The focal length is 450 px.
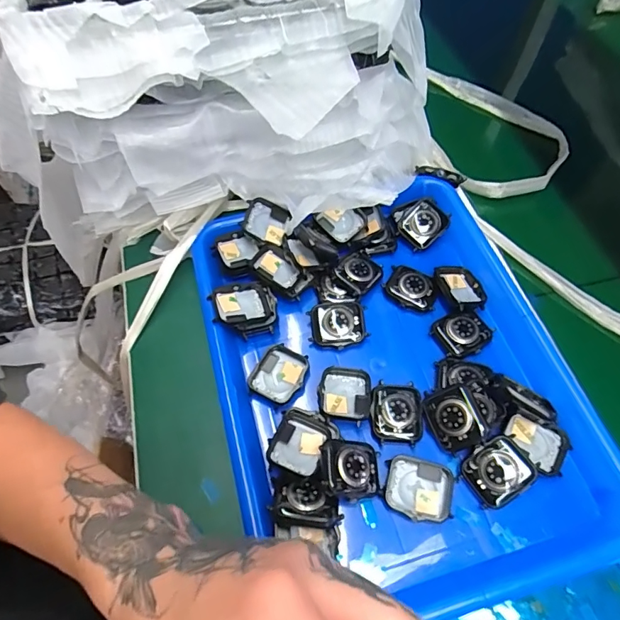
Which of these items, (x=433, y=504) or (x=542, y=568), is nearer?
(x=542, y=568)

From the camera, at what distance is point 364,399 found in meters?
0.34

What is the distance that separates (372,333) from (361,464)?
10.9 cm

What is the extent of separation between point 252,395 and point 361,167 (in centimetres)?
22.5

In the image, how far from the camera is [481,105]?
52.7 centimetres

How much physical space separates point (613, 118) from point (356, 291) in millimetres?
642

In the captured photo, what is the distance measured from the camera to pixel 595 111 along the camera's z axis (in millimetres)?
748

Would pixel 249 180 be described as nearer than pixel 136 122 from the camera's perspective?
No

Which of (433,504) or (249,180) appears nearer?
(433,504)

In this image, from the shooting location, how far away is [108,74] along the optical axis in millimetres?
297

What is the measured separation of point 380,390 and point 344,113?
0.23 m

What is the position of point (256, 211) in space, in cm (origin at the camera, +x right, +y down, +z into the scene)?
(-4.7, -8.7, 39.9)

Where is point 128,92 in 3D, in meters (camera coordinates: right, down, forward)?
(-0.126, -0.152, 0.315)

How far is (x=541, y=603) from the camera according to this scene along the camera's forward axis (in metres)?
0.28

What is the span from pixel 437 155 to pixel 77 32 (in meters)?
0.34

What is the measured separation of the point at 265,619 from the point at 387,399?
0.653 ft

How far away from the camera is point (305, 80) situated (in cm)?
33.3

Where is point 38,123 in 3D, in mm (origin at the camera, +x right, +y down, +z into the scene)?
(-178, -123, 296)

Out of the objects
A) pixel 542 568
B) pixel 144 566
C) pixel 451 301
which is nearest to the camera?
pixel 144 566

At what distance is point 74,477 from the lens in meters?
0.25

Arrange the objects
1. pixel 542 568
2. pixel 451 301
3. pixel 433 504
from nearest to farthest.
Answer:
1. pixel 542 568
2. pixel 433 504
3. pixel 451 301

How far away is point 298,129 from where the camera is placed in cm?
32.3

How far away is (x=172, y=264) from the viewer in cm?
38.6
